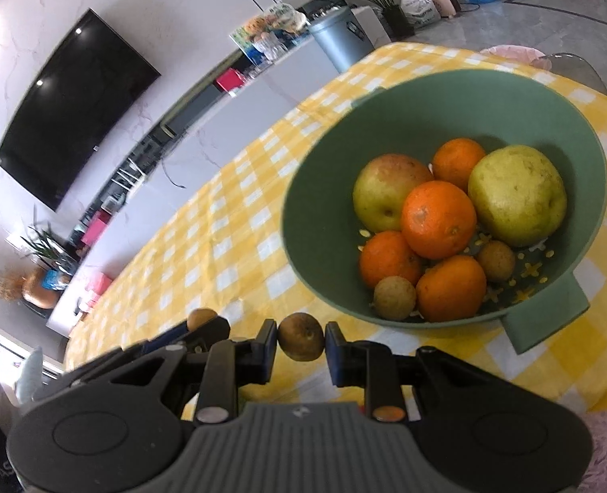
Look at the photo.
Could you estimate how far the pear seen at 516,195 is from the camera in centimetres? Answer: ~12.6 cm
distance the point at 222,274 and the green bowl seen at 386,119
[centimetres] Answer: ~24.1 cm
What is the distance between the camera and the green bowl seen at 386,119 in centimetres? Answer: ~21.8 cm
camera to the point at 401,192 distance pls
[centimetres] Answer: ~18.0 cm
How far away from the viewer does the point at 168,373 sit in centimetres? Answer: ~7.1 cm
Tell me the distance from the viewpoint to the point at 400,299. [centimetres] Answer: ~15.3 cm
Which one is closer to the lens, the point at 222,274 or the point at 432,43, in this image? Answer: the point at 222,274
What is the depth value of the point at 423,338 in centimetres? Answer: ~17.1 cm
